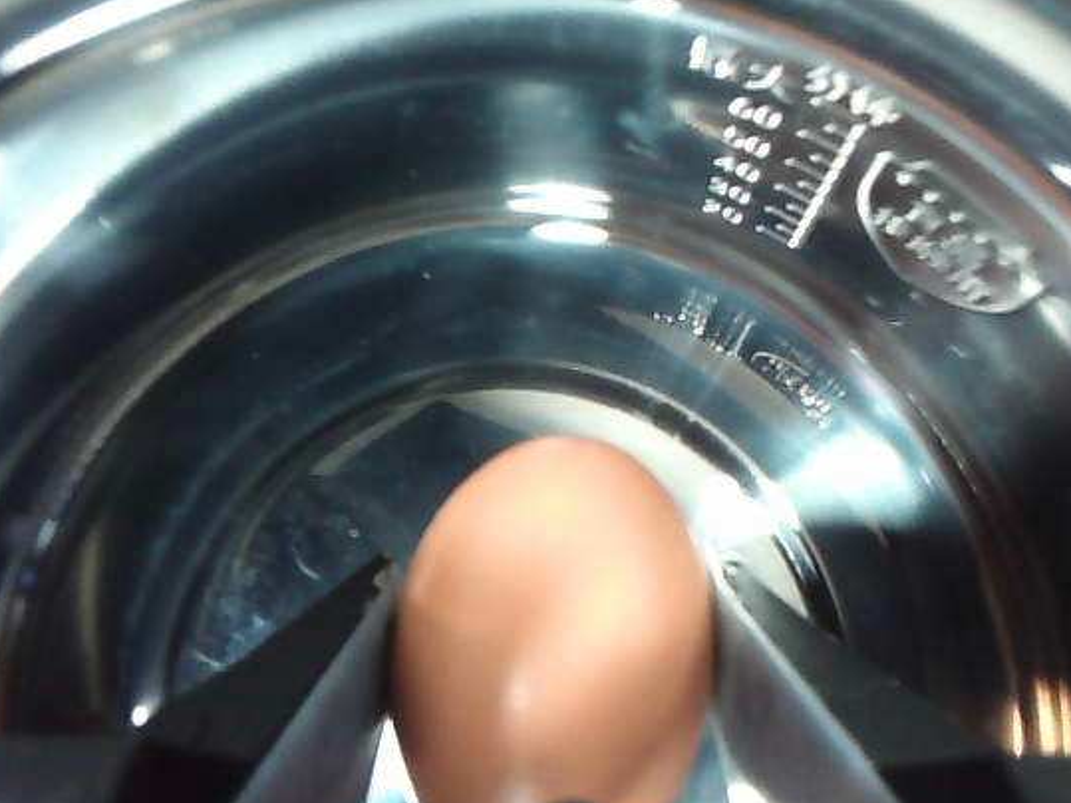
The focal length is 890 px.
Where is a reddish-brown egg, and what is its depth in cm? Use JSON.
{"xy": [551, 635], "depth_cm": 10.0}
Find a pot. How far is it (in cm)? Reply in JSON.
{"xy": [507, 128], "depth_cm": 12.9}
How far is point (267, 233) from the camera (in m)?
0.13
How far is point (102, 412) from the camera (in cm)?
13.6
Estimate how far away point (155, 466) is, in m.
0.15
